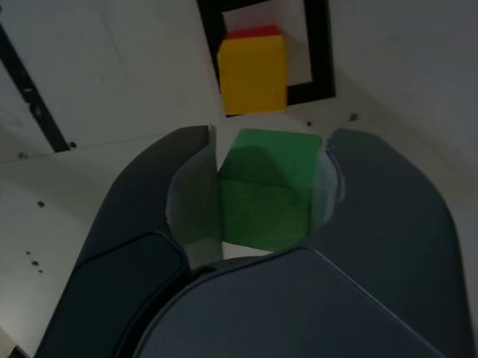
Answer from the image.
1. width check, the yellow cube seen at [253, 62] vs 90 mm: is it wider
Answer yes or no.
No
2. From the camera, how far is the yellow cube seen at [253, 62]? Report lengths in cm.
Looks like 20.4 cm.
